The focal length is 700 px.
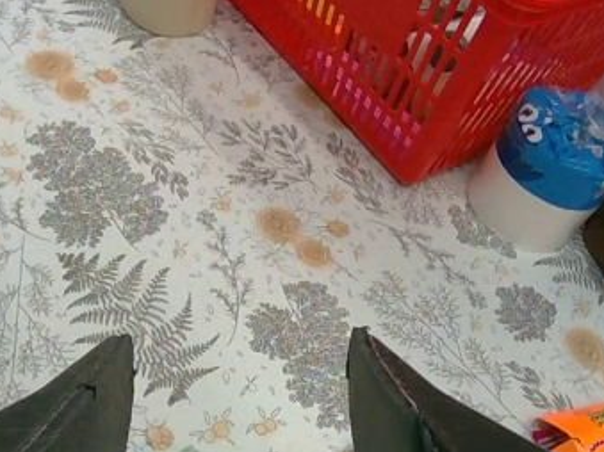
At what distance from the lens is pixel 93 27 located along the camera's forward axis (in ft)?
2.380

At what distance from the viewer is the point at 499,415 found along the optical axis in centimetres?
55.8

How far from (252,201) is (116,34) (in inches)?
9.86

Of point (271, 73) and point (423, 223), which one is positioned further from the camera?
point (271, 73)

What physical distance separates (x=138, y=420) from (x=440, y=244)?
0.321m

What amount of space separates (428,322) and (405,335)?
26mm

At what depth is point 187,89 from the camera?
0.700 metres

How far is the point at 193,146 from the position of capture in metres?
0.656

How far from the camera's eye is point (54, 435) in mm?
87

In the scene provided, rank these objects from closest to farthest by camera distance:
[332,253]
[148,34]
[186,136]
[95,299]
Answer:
[95,299]
[332,253]
[186,136]
[148,34]

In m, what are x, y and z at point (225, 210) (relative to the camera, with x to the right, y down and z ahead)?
(-0.068, -0.013, 0.617)

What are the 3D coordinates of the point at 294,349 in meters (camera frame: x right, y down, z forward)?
(-0.006, 0.098, 0.548)

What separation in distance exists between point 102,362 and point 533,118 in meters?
0.563

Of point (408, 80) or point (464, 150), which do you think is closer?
point (408, 80)

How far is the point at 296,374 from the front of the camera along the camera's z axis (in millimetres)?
535

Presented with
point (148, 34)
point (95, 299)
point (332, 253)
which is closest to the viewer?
point (95, 299)

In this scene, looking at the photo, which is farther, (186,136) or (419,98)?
(186,136)

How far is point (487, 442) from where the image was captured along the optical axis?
0.090m

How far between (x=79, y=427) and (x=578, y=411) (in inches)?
20.61

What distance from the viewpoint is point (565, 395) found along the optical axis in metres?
0.585

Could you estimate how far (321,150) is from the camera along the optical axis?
0.693 m

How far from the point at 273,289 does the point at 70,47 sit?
0.336 m

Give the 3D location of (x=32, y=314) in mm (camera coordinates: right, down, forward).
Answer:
(-203, 66, 510)
